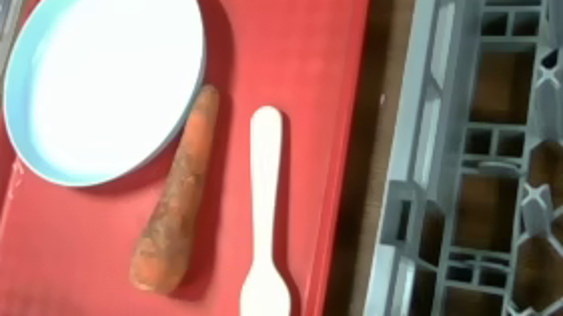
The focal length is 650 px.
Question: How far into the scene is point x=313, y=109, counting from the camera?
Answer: 42.2cm

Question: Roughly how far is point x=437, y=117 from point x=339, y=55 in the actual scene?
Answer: 12.2cm

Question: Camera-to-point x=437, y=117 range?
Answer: 31.8cm

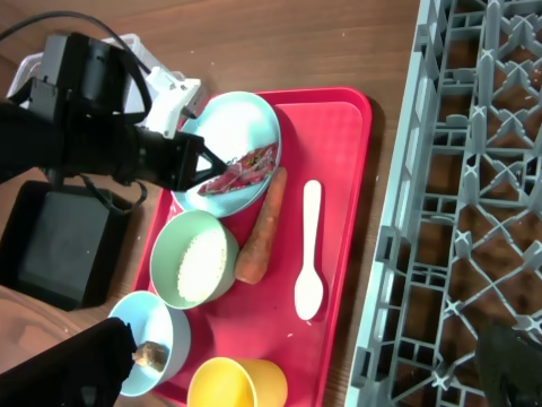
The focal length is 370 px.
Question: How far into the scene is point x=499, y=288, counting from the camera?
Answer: 30.9cm

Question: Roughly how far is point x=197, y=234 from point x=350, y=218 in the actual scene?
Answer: 20.8cm

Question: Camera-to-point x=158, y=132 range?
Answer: 40.6cm

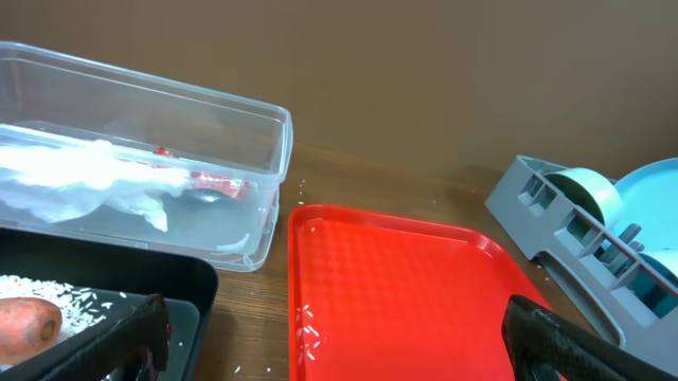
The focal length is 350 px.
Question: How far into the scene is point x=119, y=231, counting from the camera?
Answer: 29.6cm

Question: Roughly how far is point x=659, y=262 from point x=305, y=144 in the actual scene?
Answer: 49.8cm

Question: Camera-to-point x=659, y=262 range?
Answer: 35.9cm

